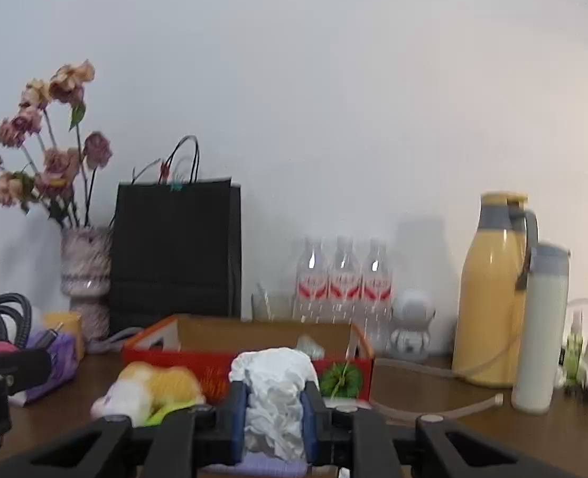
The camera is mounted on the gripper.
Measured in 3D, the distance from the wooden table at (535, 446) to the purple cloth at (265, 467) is 12.4 inches.
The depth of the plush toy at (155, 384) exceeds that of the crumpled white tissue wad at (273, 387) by 11.0 inches.
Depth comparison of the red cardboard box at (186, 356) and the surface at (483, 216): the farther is the surface at (483, 216).
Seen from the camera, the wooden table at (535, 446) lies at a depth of 13.6 inches.
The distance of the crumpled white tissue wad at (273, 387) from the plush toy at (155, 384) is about 13.3 inches.
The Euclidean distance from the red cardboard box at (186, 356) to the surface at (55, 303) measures 24.6 inches.
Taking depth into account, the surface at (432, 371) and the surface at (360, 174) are 16.3 inches apart.
